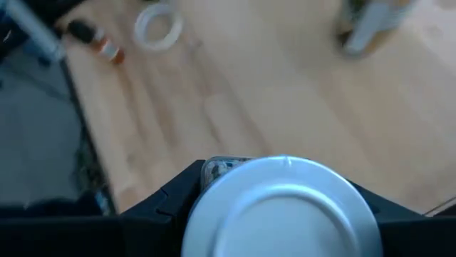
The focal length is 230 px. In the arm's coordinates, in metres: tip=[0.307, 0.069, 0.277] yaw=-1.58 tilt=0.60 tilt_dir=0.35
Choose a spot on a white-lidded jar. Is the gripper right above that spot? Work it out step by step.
White-lidded jar: at (280, 207)
Going straight down, the gripper lands at: (254, 169)
Offset right in the picture: about 0.013 m
Offset up in the picture: about -0.011 m
Picture right, in the arm's axes = (cos(yaw), sin(yaw)) = (cos(-1.58), sin(-1.58)) = (-0.009, -1.000)
Picture up, in the arm's axes = (-sin(yaw), cos(yaw)) = (1.000, -0.009)
Move = offset right * picture right + offset up * picture up = 0.013 * (-0.009, -1.000) + (-0.011) * (1.000, -0.009) = (-0.011, -0.013) m
New position = tip + move = (0.307, 0.069) + (-0.011, -0.013) = (0.296, 0.056) m
Distance to move = sqrt((-0.011)^2 + (-0.013)^2) = 0.017 m
Lined up (within 0.02 m)? 0.017 < 0.02, so yes
